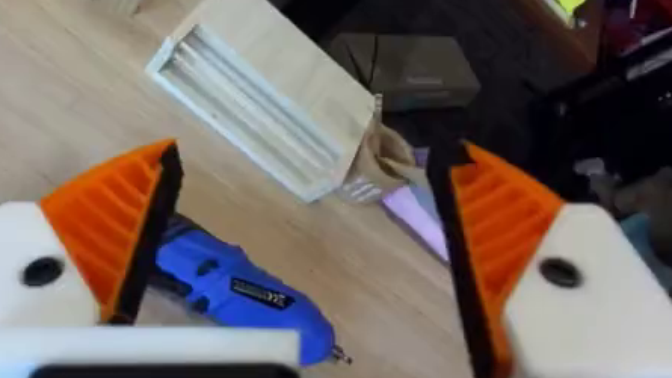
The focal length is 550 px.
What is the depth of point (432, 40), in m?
2.194
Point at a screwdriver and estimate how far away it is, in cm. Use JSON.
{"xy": [224, 286], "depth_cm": 37.2}
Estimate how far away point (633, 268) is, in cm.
11.4
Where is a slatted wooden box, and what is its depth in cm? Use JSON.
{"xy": [260, 88], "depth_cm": 47.2}
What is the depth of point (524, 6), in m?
1.345
